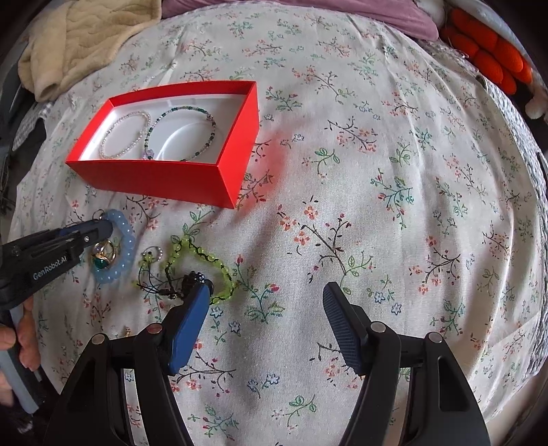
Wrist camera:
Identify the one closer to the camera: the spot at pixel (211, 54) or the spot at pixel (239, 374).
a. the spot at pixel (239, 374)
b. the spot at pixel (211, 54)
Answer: a. the spot at pixel (239, 374)
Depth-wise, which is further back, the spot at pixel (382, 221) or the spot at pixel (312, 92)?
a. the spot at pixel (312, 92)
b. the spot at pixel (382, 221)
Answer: a. the spot at pixel (312, 92)
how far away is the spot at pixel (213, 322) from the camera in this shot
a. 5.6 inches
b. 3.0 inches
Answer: a. 5.6 inches
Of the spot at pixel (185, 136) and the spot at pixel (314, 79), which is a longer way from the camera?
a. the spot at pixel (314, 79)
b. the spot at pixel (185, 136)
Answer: a. the spot at pixel (314, 79)
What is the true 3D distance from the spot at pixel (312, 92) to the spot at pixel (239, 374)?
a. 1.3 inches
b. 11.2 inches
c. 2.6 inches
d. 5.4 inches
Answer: b. 11.2 inches
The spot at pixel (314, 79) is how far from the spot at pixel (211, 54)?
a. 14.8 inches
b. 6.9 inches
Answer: b. 6.9 inches
